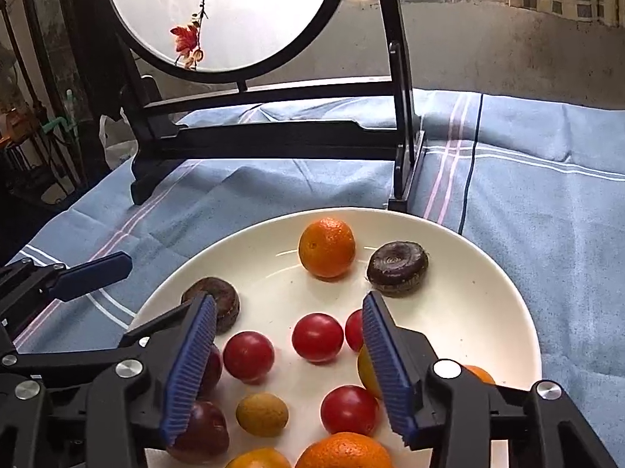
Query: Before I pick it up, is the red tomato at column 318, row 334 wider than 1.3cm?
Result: Yes
